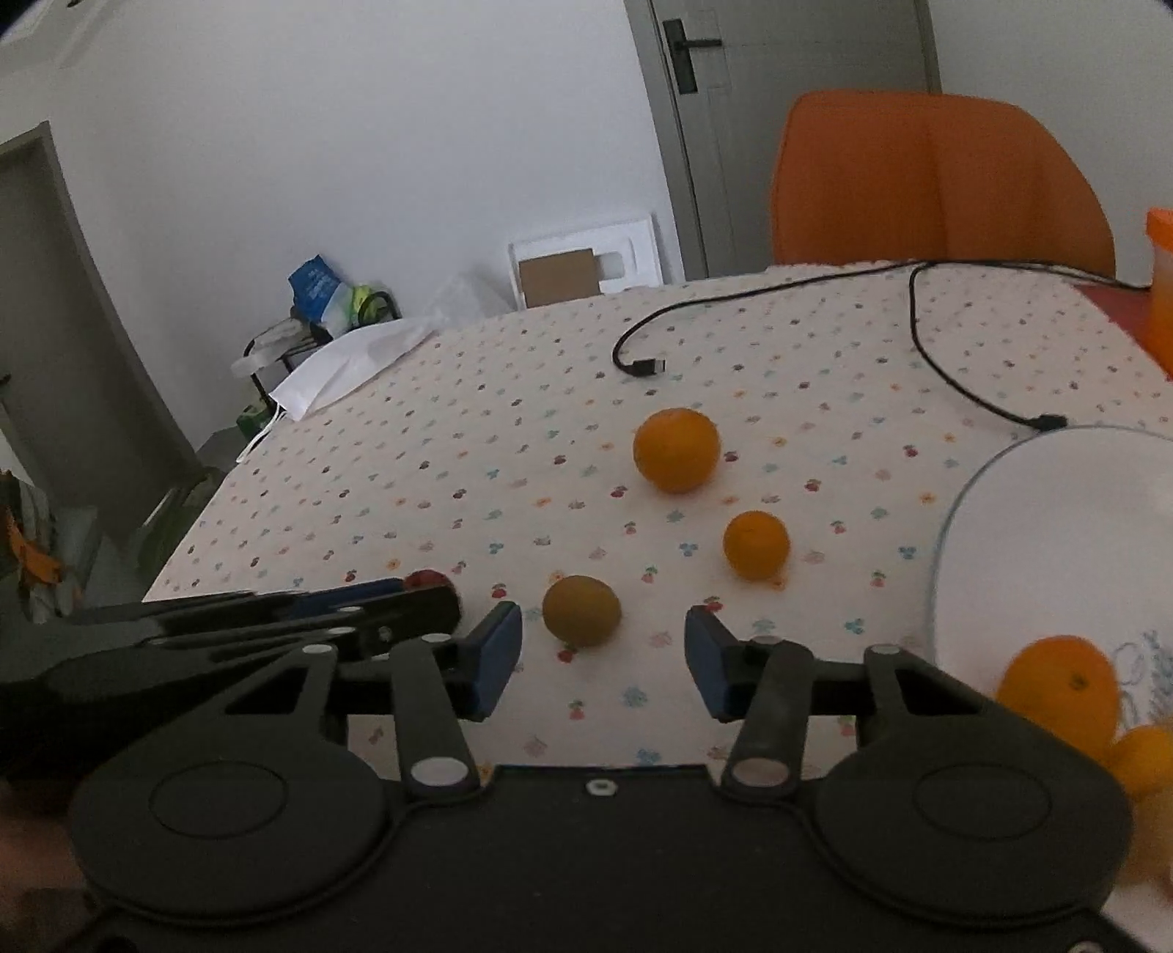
(1) Find an orange. Give the pixel, then the depth in centimeters.
Solution: (676, 450), 22.9 centimetres
(2) Looking at this photo, what's the depth of the brownish kiwi?
Solution: 18.4 centimetres
